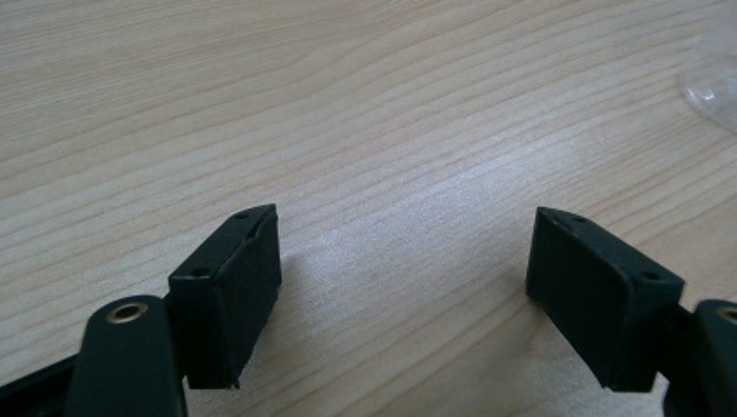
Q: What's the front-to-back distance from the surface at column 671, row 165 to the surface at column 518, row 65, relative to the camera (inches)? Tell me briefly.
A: Around 0.9in, I think.
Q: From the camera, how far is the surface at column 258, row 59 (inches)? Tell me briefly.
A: The surface at column 258, row 59 sits about 5.8in away.
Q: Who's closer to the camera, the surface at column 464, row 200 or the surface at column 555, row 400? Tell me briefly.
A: Looks like the surface at column 555, row 400.
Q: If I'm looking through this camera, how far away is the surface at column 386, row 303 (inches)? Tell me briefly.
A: It's roughly 4.0in from the lens.
